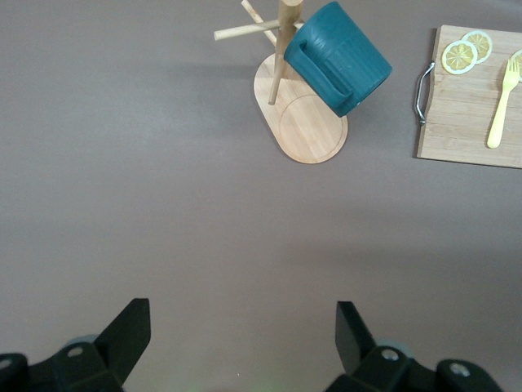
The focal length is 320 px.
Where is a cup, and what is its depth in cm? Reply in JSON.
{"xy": [329, 52], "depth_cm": 27.9}
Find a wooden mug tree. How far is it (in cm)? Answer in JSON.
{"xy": [307, 130], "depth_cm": 59.9}
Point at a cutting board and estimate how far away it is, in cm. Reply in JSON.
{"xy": [459, 113], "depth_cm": 58.6}
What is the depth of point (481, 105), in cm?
58.4
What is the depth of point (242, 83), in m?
0.595
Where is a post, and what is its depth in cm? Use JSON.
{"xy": [287, 15], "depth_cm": 32.8}
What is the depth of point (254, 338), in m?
0.662
